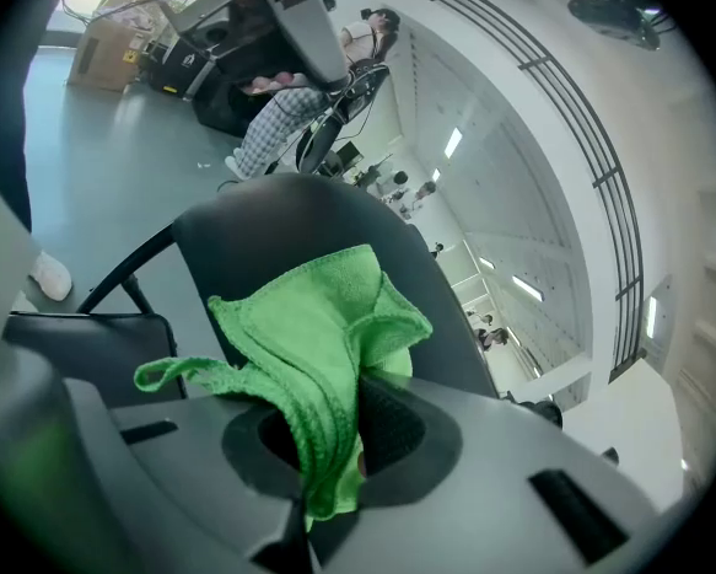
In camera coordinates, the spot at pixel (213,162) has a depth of 90.9 cm.
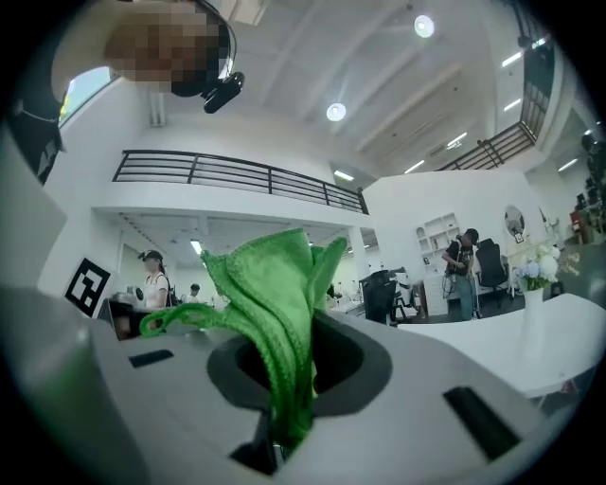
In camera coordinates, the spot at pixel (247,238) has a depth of 365.8 cm.
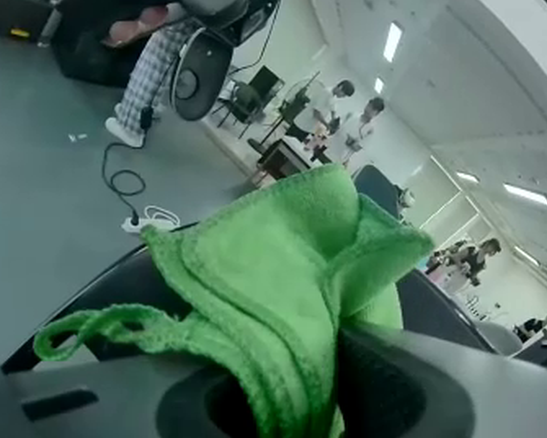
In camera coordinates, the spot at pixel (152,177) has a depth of 122.6 cm.
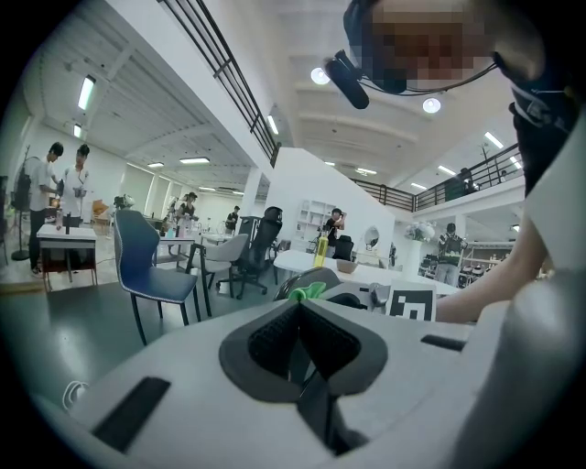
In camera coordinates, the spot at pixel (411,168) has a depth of 525.1 cm.
